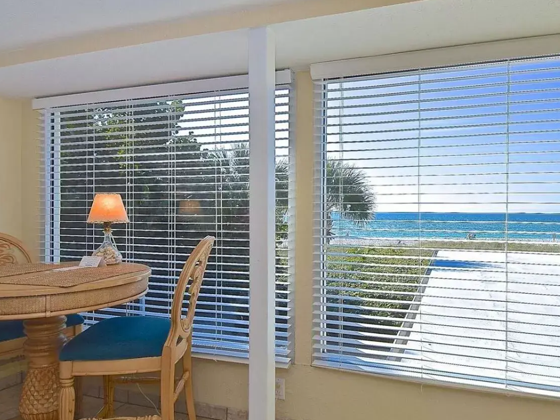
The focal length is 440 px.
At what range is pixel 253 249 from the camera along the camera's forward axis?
2.03m

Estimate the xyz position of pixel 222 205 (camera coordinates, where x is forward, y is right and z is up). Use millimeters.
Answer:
(2786, -354, 29)

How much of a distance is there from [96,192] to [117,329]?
1.29m

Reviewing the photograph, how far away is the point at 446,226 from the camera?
7.43 ft

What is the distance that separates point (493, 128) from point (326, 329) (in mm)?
1422

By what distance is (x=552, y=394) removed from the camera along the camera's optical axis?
2020 millimetres

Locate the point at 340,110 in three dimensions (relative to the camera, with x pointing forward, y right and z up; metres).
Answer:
(2.50, 0.35, 0.57)

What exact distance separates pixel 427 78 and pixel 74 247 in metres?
2.72

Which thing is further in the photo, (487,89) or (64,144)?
(64,144)

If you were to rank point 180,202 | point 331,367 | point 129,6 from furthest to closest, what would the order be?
point 180,202, point 331,367, point 129,6

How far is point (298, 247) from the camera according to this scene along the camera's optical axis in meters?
2.59

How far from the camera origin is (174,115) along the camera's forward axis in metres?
2.94

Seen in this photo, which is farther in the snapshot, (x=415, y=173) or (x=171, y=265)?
(x=171, y=265)

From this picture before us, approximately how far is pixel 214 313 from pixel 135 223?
0.86 m

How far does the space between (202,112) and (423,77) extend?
54.0 inches

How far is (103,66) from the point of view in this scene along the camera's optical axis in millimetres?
2634

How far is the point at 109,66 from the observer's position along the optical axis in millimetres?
2642

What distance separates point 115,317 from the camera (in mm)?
2812

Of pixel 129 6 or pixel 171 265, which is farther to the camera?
pixel 171 265

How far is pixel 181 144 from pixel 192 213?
1.50ft

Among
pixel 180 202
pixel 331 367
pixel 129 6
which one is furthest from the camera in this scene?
pixel 180 202

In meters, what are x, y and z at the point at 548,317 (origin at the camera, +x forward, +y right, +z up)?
(2.06, 1.32, -0.53)

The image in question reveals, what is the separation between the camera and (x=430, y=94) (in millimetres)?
2286
